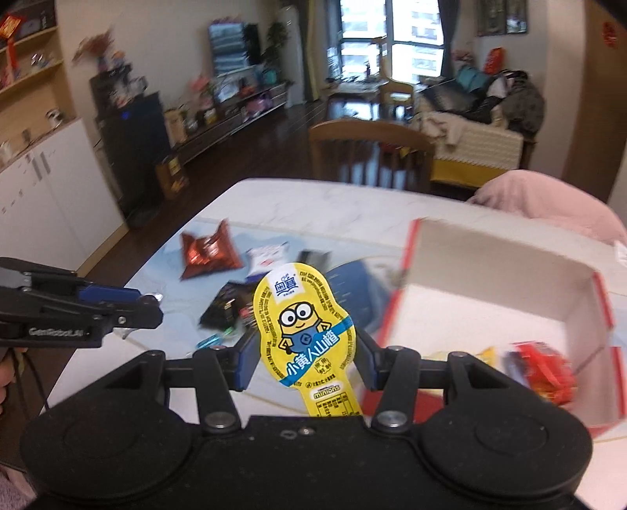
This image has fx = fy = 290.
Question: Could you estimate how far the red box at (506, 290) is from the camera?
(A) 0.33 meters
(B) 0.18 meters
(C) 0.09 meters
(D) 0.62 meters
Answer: A

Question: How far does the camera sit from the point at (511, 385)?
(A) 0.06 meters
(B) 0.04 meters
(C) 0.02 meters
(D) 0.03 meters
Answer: A

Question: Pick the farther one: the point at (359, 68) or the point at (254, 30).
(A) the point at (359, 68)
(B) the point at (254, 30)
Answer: A

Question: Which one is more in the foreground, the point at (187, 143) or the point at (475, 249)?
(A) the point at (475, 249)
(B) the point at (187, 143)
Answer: A

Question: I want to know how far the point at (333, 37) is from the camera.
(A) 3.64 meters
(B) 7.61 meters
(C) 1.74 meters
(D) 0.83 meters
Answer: A

